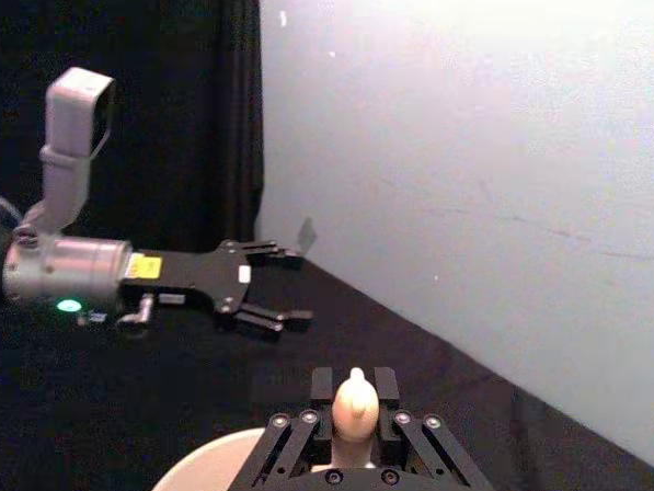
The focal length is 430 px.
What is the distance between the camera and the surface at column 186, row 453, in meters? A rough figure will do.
About 0.34 m from the camera.
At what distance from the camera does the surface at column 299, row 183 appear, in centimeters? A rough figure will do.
Maybe 84 cm.
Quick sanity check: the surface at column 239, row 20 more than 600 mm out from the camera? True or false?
True
